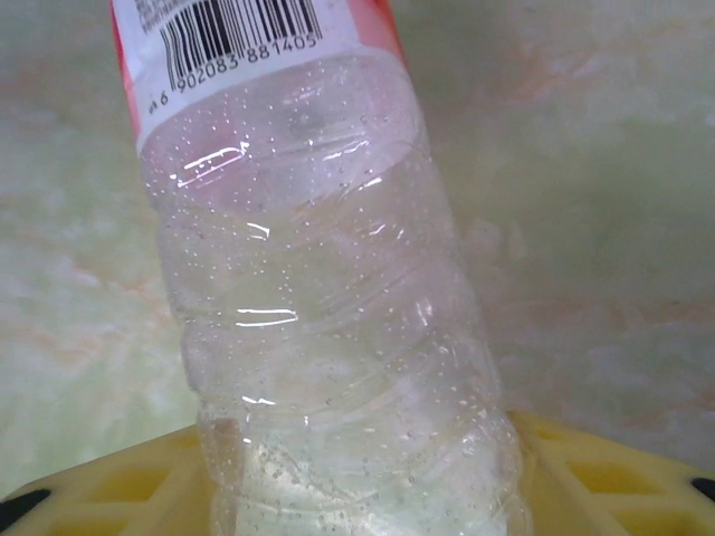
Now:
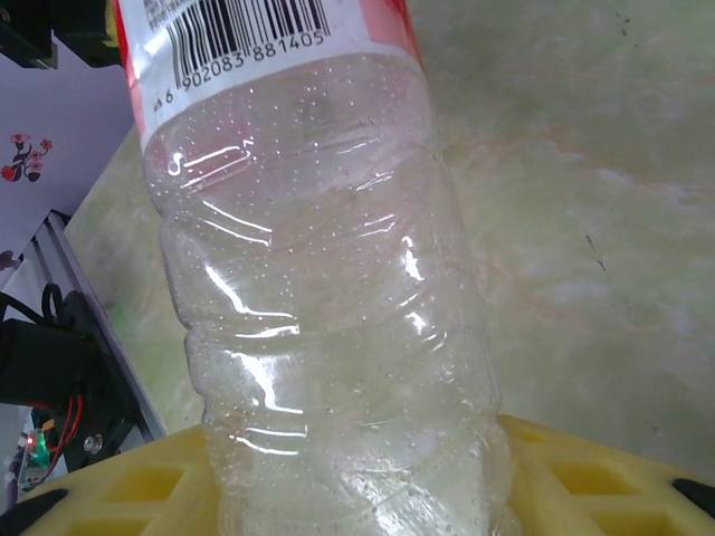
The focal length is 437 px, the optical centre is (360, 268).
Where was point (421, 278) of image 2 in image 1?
moved
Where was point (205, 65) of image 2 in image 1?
moved
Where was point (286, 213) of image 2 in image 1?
moved
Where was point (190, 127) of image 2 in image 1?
moved
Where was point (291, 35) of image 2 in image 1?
moved
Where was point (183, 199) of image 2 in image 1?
moved
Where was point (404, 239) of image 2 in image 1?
moved
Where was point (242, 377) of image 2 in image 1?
moved
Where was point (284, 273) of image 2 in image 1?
moved
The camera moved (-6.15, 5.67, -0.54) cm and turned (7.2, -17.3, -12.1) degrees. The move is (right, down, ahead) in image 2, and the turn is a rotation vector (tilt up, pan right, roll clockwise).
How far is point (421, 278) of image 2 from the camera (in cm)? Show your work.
Match in image 1: it moved, so can't triangulate
Depth by eye ≈ 7.7 cm
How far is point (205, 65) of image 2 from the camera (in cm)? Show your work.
Match in image 1: it moved, so can't triangulate
Depth by eye ≈ 7.1 cm
